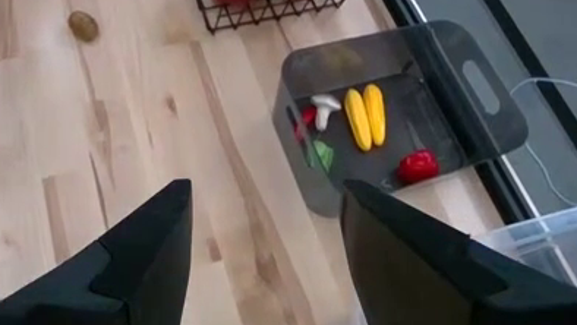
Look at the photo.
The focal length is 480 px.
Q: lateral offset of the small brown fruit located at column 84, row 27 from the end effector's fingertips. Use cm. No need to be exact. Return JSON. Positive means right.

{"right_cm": -16}

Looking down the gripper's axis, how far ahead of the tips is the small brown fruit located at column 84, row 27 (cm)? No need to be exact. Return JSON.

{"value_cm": 38}

